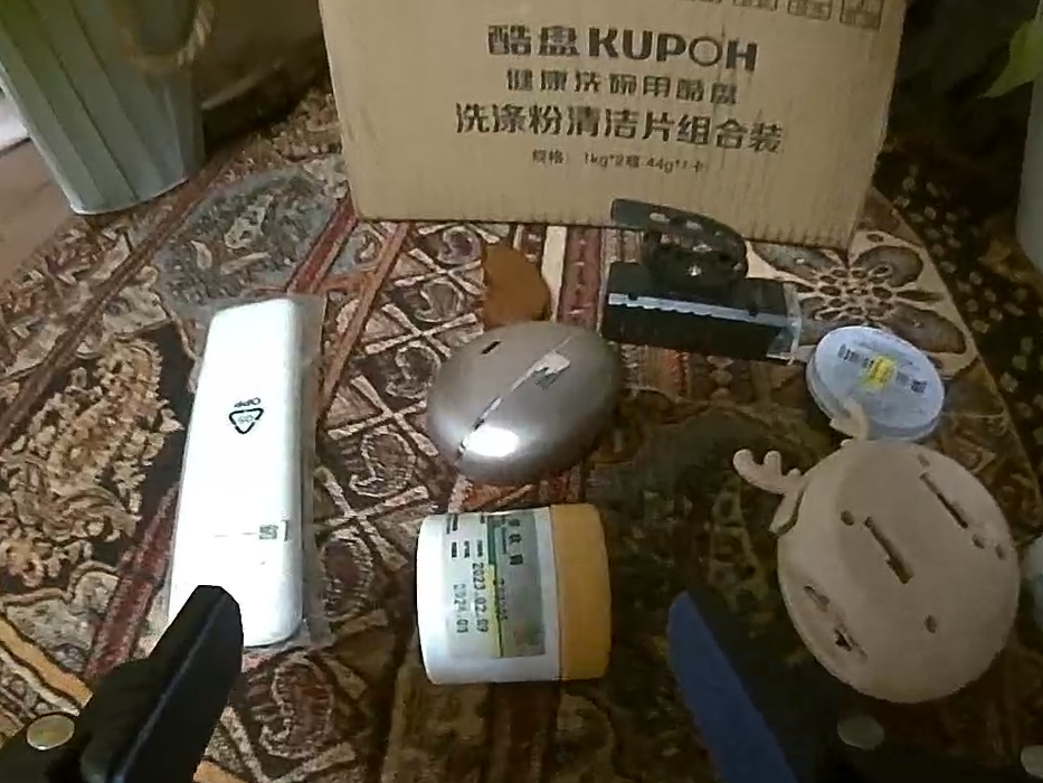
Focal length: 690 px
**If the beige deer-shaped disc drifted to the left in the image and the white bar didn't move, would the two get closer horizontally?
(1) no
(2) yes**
2

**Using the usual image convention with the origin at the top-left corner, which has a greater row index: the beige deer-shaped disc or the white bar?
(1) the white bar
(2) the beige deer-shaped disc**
2

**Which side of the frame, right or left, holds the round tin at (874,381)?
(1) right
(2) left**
1

